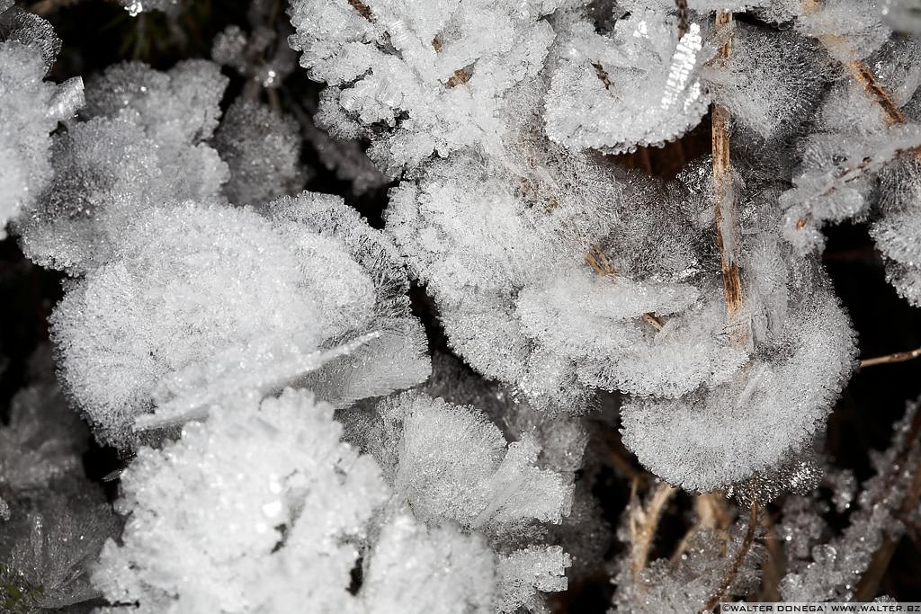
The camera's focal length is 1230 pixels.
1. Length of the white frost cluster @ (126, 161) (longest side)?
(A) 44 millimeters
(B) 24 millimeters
(B) 24 millimeters
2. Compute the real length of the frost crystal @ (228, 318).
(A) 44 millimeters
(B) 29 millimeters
(B) 29 millimeters
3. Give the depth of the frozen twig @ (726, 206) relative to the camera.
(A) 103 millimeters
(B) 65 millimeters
(A) 103 millimeters
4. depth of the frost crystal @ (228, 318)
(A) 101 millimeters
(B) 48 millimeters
(A) 101 millimeters
